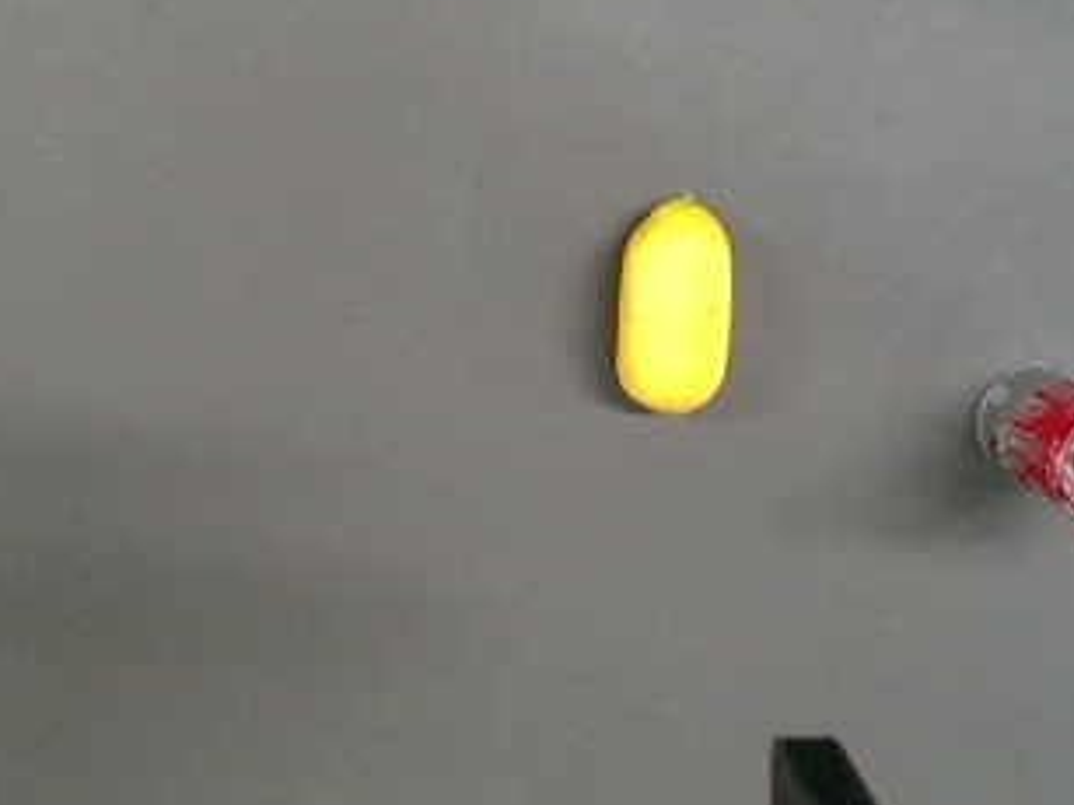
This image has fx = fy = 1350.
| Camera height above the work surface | 0.571 metres |
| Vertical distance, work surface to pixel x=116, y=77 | 0.000 metres |
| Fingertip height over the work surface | 0.425 metres |
